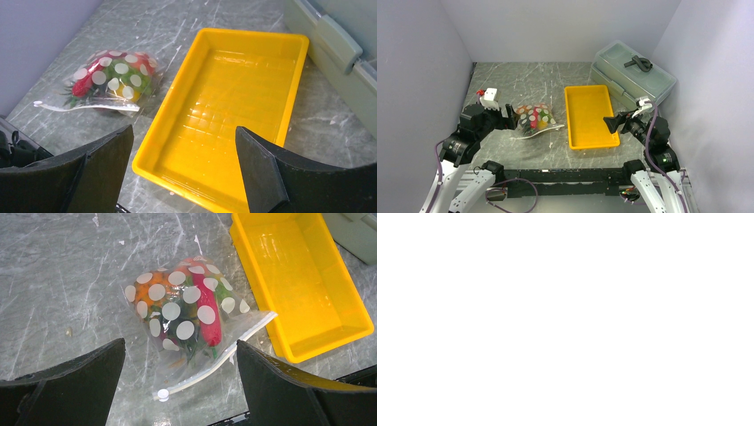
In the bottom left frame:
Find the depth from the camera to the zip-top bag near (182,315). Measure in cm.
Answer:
29.4 centimetres
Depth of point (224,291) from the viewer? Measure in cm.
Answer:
32.9 centimetres
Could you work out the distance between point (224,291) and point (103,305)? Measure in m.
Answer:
0.251 metres
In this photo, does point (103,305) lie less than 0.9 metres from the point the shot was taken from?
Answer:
yes
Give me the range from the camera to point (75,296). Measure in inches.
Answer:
15.5 inches
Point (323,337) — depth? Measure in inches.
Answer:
18.8 inches
